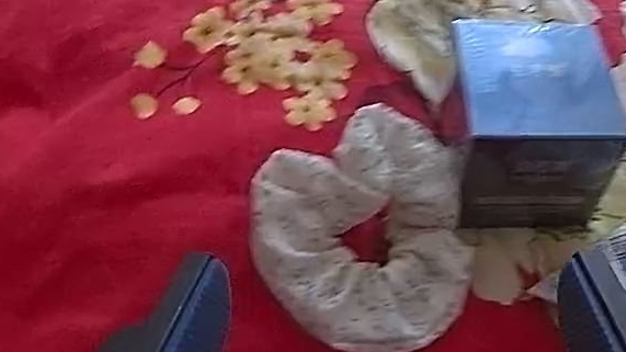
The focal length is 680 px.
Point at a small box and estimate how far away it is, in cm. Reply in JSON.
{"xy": [536, 122], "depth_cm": 28.5}
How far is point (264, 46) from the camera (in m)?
0.36
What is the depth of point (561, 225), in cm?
32.9
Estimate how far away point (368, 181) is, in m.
0.28
